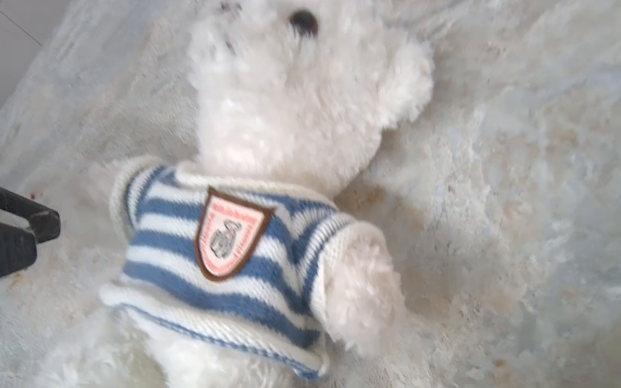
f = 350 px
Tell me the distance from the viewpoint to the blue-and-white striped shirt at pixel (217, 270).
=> Roughly 14.7 cm.
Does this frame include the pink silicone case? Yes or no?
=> No.
